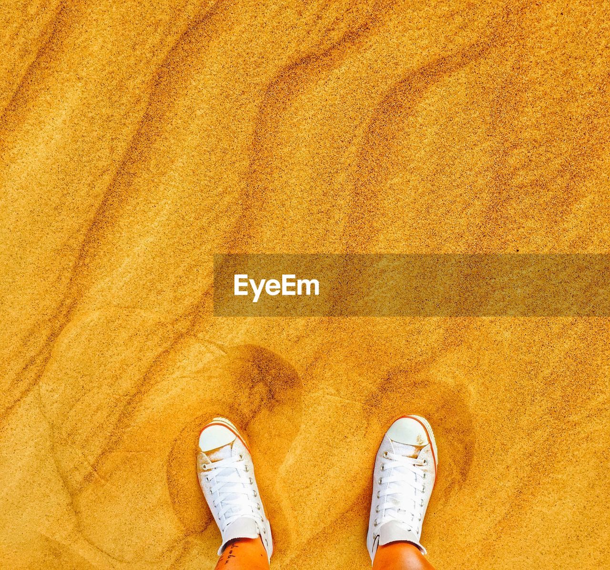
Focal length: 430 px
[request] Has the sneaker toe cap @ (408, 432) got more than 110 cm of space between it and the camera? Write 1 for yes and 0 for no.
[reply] 0
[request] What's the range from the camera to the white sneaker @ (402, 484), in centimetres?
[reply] 69.3 cm
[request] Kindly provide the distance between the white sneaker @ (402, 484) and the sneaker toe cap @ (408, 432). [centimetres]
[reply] 8.7 cm
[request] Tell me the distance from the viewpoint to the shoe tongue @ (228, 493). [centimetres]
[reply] 68.5 cm
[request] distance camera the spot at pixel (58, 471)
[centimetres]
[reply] 69.6 cm
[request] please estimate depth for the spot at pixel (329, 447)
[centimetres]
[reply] 68.9 cm
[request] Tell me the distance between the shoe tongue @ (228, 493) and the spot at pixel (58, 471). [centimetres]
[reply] 28.0 cm
